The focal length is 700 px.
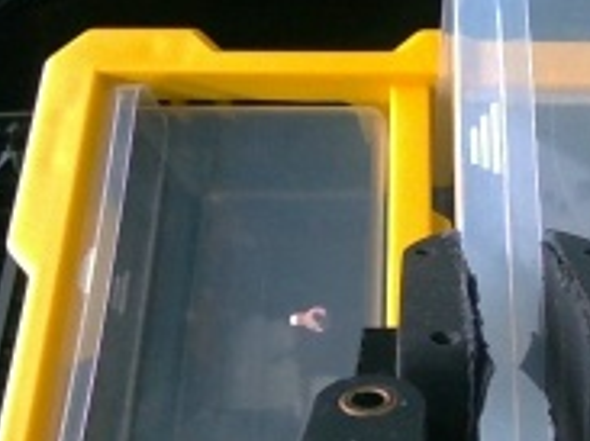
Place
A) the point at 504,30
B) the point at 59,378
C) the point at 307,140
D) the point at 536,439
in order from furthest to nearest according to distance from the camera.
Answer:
the point at 307,140, the point at 59,378, the point at 504,30, the point at 536,439

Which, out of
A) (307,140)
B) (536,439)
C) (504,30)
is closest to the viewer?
(536,439)

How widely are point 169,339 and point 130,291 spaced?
0.02 metres

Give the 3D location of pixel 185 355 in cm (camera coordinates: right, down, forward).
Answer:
(-2.8, 3.7, 19.7)

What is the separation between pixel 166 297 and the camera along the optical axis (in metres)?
0.20

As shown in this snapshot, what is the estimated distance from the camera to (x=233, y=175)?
21.5 cm

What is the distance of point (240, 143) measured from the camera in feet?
0.71

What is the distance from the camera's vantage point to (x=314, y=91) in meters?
0.21

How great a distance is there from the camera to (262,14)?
143.8 cm

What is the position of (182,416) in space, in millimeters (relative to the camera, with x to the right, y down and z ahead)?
(-28, 51, 190)

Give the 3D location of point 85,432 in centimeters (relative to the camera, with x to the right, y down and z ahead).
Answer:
(-5.0, 5.2, 18.3)

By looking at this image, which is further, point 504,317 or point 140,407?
point 140,407

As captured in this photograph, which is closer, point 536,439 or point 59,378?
point 536,439

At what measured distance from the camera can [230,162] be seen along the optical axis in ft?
0.71

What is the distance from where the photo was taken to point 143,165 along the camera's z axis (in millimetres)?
214

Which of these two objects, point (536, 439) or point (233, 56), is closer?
point (536, 439)

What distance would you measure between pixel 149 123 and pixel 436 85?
0.277 ft

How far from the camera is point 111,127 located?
21.4 cm

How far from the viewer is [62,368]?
0.19m

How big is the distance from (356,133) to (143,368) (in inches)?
3.49

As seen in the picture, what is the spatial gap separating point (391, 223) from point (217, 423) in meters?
0.07

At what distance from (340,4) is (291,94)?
1247 millimetres

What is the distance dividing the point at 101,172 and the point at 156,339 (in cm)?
4.9
